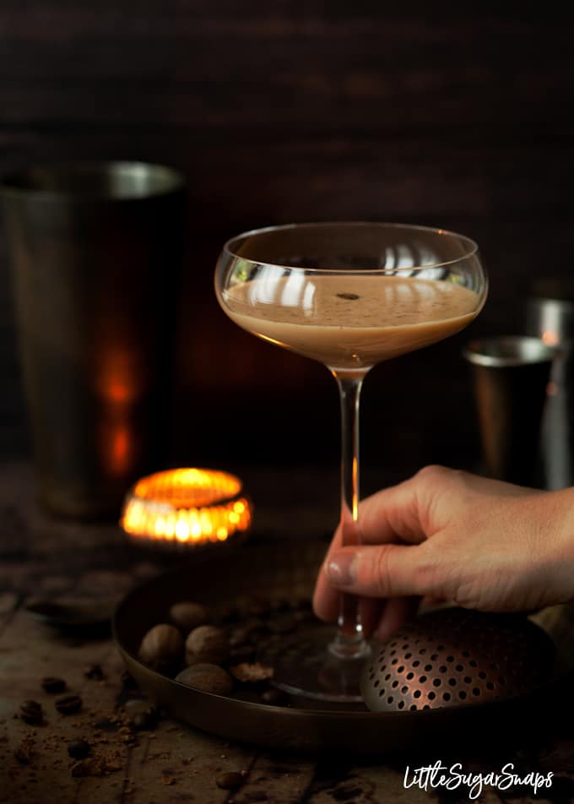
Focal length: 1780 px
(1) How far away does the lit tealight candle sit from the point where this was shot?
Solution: The lit tealight candle sits about 32.2 in away.
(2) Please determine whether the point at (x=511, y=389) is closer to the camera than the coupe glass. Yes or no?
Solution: No
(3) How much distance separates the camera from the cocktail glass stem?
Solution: Roughly 27.5 in.
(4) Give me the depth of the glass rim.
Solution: It's about 28.1 in away.
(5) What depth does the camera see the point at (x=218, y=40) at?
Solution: The camera is 36.1 in from the point at (x=218, y=40).
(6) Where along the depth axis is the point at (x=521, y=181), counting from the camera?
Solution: I'd estimate 36.5 in.
